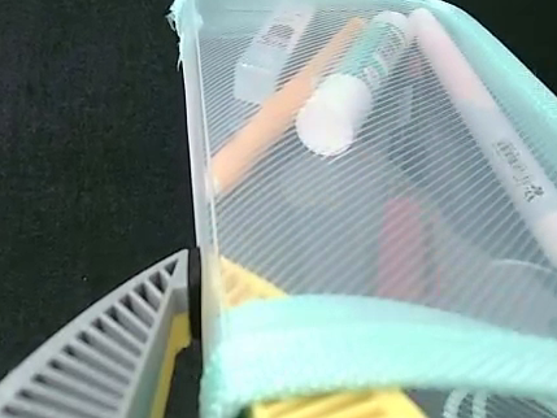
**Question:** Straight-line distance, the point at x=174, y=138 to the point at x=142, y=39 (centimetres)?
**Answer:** 5.9

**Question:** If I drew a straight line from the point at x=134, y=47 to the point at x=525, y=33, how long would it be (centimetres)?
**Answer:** 19.4

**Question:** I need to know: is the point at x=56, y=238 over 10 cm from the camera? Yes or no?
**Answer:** yes

